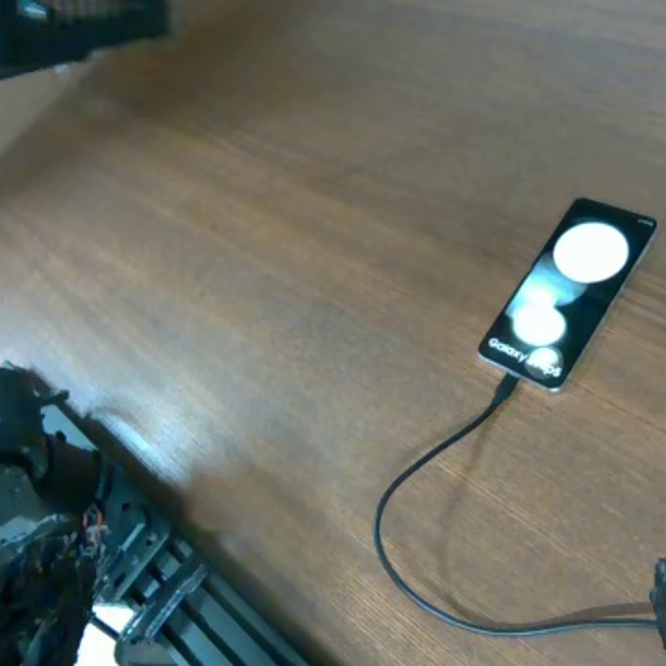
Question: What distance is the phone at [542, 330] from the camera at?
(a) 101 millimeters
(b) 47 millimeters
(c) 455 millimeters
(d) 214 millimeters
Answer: c

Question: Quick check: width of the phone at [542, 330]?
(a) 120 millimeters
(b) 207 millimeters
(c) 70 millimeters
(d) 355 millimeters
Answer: c

